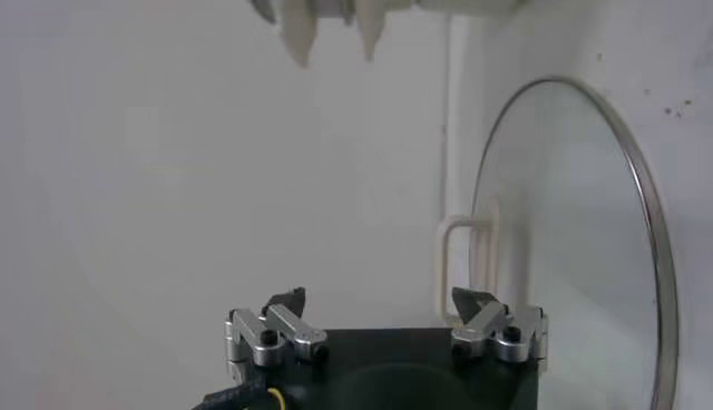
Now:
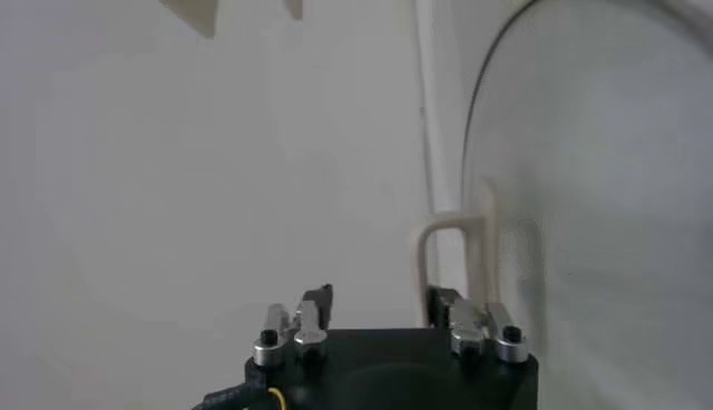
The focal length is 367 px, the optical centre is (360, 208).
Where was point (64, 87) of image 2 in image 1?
[140, 70]
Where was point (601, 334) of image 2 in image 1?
[558, 300]
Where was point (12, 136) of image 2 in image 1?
[91, 107]
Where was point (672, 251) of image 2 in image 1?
[599, 246]
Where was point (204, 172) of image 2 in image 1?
[251, 157]
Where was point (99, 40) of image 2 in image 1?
[176, 34]
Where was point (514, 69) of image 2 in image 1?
[525, 120]
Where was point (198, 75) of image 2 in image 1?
[257, 74]
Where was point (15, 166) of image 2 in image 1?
[89, 133]
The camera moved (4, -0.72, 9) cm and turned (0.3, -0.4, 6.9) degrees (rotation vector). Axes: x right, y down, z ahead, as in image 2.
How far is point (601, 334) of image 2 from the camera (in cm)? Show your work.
Same point in image 1: (558, 300)
Lens distortion: small
Without the rotation = (558, 300) rotated by (-0.3, 0.4, -6.9) degrees = (571, 278)
Shift in y = 278 − 334 = -56 px
Pixels from centre = 278 − 208 = 70 px
Depth = (focal length × move down − pixels from centre × move ahead) / shift = (367 × (-0.72) − 70 × 9) / (-56) = (-264.24 − 630) / (-56) = -894.24 / (-56) = 16.0 cm
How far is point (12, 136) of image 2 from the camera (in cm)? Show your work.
Same point in image 1: (91, 107)
Lens distortion: small
Without the rotation = (91, 107) rotated by (-0.3, 0.4, -6.9) degrees = (85, 142)
Shift in x = 85 − 12 = 73 px
Pixels from centre = 85 − 360 = -275 px
Depth = (focal length × move right − pixels from centre × move ahead) / shift = (367 × 4 − (-275) × 9) / 73 = (1468 − (-2475)) / 73 = 3943 / 73 = 54.0 cm
